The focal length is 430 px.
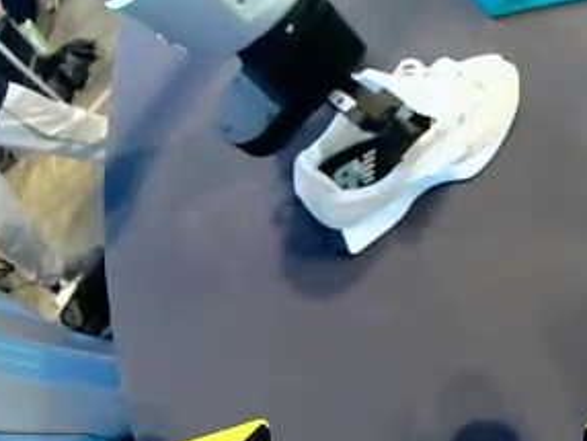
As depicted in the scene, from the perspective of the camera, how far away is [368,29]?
593mm

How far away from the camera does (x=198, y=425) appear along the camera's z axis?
45.8 cm

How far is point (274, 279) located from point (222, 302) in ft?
0.232

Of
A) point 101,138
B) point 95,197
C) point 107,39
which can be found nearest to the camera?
point 101,138

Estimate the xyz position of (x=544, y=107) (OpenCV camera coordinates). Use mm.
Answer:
(292, -147, 446)

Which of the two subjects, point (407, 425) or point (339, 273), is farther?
point (339, 273)

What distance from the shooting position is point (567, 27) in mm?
481

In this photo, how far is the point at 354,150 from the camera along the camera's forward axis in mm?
448

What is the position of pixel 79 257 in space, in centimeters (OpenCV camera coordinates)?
(-101.1, 13.2, 182.6)

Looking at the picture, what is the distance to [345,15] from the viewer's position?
62.3cm

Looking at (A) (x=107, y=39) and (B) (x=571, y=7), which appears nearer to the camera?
(B) (x=571, y=7)

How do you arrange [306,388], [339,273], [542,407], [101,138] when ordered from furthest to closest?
[101,138]
[339,273]
[306,388]
[542,407]

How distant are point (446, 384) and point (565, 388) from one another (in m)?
0.119

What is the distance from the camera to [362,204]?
40.5 cm

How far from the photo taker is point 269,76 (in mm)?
263

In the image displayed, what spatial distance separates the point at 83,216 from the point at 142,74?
1387 millimetres

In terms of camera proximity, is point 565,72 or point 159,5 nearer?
point 159,5

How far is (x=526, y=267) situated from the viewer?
38.6 cm

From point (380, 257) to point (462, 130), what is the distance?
0.158 metres

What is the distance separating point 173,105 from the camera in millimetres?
678

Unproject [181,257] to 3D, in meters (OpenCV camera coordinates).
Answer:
(-0.148, 0.044, 0.551)

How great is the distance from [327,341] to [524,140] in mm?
317

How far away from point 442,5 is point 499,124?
0.270 metres
